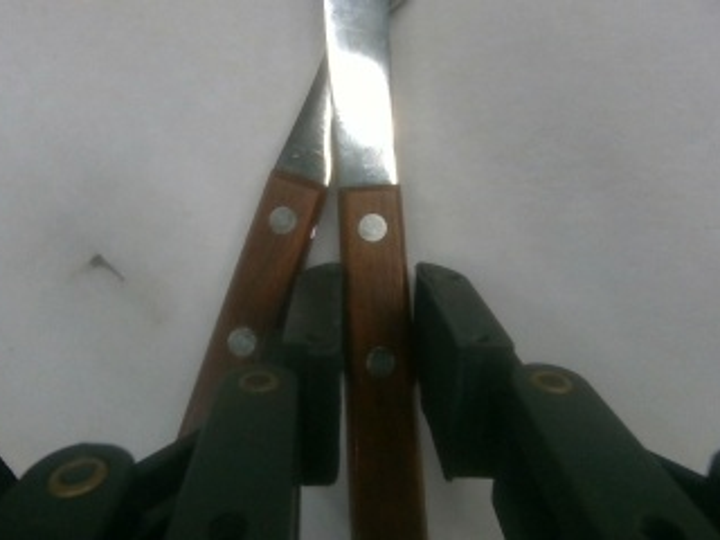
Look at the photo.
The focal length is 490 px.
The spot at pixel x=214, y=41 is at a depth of 0.115 m.
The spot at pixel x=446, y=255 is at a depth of 0.113 m.
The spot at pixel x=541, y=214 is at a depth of 0.114 m.
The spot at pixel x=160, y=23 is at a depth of 0.115 m.
